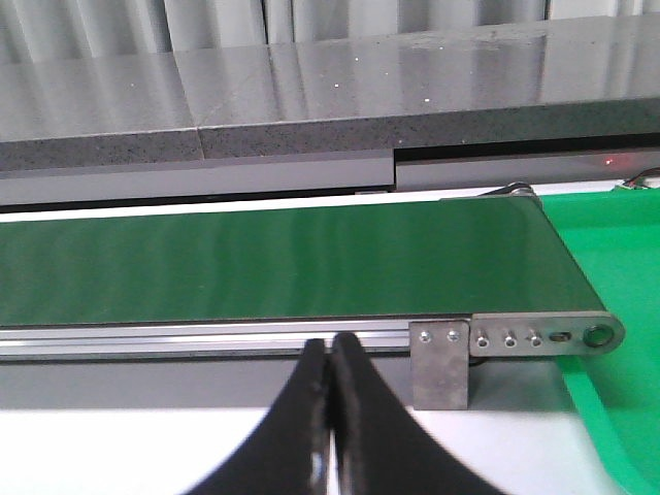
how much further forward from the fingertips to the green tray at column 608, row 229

33.7 cm

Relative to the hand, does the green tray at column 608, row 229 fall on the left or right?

Right

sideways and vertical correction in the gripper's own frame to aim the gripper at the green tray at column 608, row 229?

Right 25.7 cm, then down 8.7 cm

